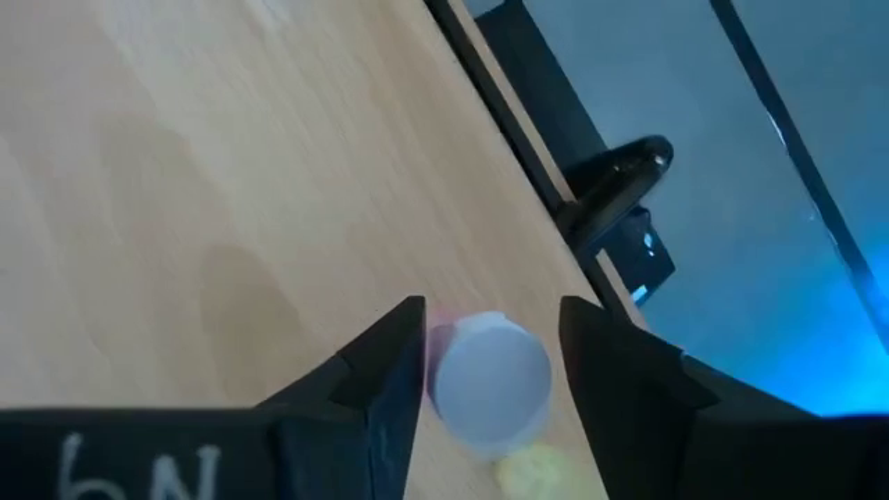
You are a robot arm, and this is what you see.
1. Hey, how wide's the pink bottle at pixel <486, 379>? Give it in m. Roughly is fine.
That'd be about 0.03 metres.
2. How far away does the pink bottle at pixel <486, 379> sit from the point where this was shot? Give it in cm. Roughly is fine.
It's roughly 9 centimetres from the lens.
